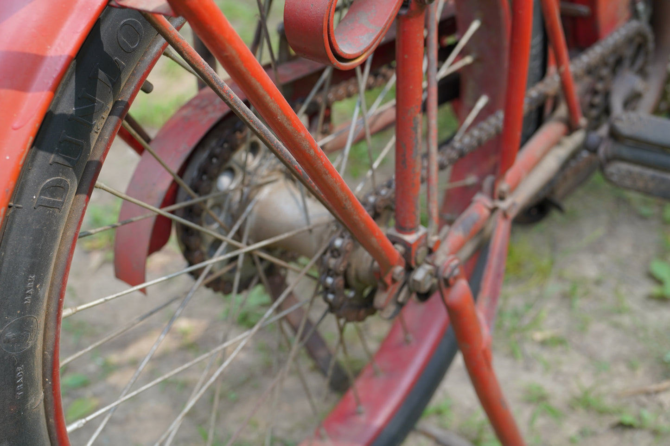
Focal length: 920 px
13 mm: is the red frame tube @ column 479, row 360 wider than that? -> yes
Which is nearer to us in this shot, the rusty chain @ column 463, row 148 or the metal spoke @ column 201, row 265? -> the metal spoke
